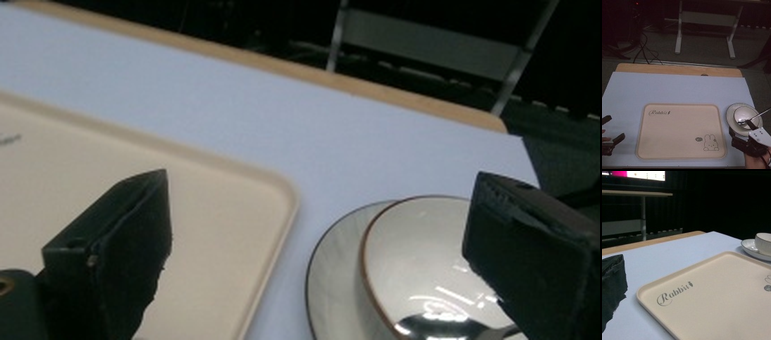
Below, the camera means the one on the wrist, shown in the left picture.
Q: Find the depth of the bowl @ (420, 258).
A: 22 centimeters
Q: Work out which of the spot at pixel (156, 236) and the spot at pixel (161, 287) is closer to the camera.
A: The spot at pixel (156, 236)
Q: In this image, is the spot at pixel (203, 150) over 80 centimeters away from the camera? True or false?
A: False
